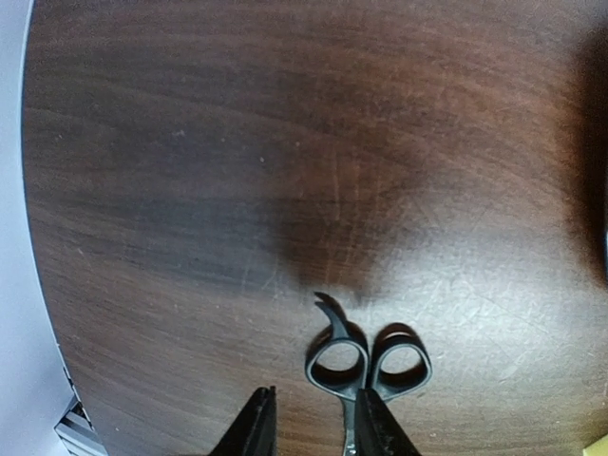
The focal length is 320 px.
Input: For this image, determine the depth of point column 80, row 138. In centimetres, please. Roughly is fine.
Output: approximately 11 cm
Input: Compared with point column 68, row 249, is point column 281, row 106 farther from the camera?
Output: nope
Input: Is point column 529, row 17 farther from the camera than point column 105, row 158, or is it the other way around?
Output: point column 105, row 158
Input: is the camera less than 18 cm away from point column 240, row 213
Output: yep
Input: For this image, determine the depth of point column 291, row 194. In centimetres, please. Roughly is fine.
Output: approximately 11 cm
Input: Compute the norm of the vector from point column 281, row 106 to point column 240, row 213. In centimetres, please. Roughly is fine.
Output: approximately 4 cm
